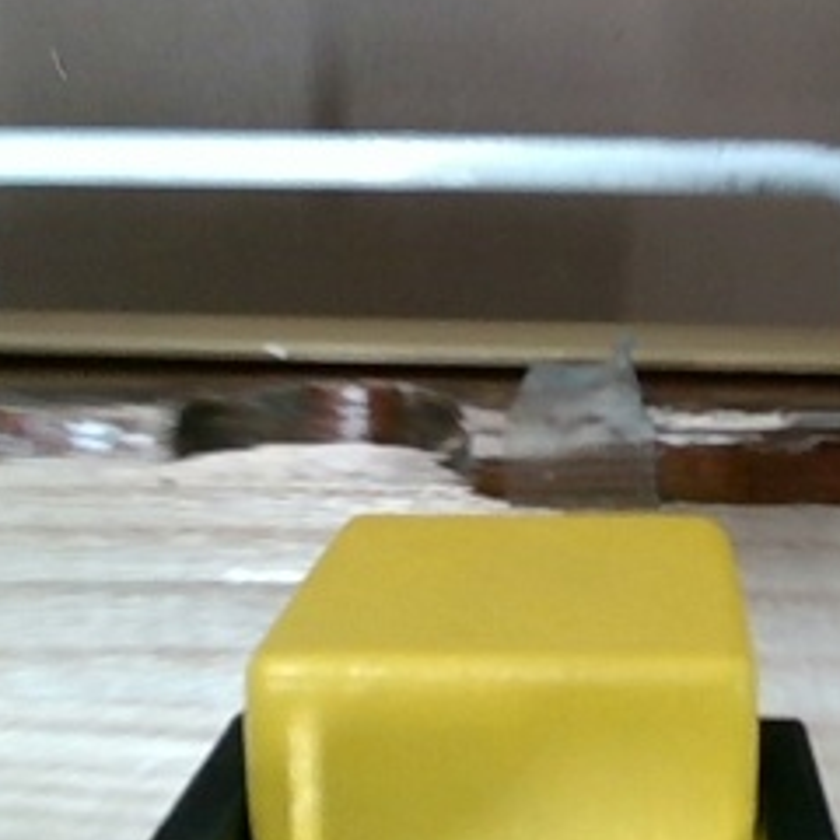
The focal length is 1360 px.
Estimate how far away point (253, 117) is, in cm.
36.2
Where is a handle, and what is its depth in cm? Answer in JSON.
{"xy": [397, 169], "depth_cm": 21.0}
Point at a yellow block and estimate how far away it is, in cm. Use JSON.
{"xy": [502, 817], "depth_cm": 13.1}
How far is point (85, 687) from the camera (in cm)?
26.6
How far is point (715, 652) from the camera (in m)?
0.133
